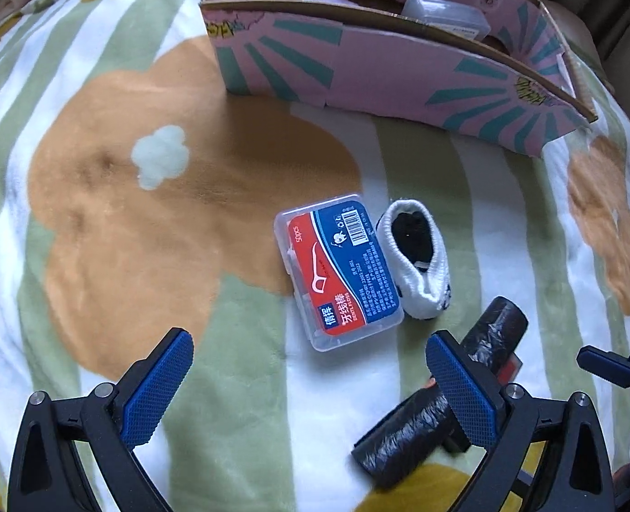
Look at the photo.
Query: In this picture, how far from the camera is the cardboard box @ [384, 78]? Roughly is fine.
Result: The camera is 6 in from the cardboard box @ [384, 78].
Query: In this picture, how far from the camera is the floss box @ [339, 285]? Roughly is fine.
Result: The camera is 6 in from the floss box @ [339, 285].
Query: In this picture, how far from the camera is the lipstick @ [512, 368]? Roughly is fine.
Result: The camera is 6 in from the lipstick @ [512, 368].
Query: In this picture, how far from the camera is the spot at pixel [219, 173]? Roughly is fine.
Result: The camera is 7 in from the spot at pixel [219, 173].
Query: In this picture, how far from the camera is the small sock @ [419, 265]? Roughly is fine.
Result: The camera is 6 in from the small sock @ [419, 265].
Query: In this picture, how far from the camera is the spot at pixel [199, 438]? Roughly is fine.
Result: The camera is 5 in from the spot at pixel [199, 438].
